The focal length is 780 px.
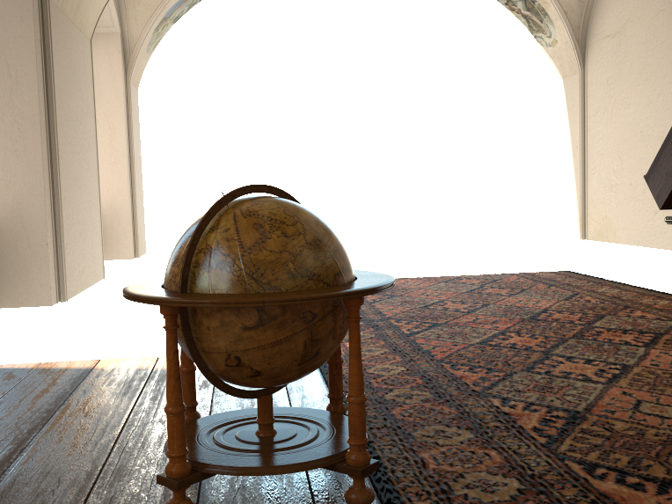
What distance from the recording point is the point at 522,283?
1110cm

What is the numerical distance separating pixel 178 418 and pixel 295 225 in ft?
3.16

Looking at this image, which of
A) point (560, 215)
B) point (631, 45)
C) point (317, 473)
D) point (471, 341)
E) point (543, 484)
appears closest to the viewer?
point (543, 484)

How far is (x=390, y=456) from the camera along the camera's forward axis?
4.00 meters

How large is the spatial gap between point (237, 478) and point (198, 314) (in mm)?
994

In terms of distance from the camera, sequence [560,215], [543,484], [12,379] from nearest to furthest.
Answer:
[543,484]
[12,379]
[560,215]

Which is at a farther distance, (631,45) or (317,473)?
(631,45)

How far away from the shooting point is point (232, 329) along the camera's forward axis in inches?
129

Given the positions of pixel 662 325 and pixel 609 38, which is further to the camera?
pixel 609 38

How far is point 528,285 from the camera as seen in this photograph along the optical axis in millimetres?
10889

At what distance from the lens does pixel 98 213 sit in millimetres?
13661

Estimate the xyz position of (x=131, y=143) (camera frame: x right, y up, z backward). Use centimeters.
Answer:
(-486, 257, -1842)

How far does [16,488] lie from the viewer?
12.3 feet

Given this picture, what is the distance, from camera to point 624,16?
17.5 meters

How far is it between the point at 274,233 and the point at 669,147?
244 cm

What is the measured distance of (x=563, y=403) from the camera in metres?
4.93

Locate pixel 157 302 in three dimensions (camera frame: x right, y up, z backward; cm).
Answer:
(-74, -21, -320)

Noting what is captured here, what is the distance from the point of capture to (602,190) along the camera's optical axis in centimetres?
1893

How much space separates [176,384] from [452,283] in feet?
27.7

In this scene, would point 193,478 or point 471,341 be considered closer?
point 193,478

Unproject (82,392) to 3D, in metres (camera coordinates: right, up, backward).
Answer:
(-1.85, -1.03, -5.62)

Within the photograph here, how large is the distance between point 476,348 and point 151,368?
274 cm

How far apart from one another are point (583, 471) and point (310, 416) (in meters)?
1.36
